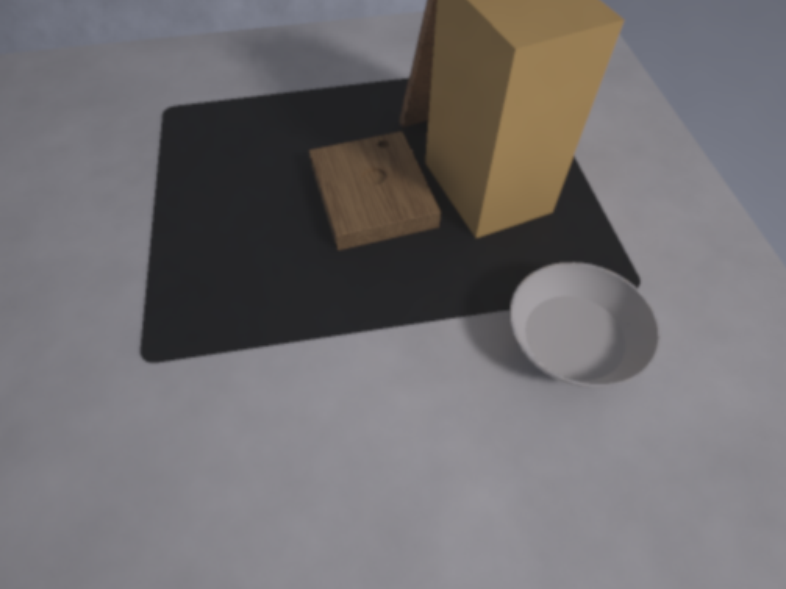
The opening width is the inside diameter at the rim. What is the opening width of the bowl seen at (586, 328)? about 8.2 centimetres
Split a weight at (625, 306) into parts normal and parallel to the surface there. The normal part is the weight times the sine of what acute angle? about 35 deg
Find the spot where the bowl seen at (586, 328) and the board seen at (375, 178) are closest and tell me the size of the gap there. about 8.1 centimetres
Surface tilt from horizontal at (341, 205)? about 0 deg
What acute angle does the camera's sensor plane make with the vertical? about 55 deg
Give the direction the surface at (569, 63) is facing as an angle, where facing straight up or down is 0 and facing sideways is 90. about 90 deg
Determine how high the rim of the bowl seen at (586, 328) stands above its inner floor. about 1.8 centimetres
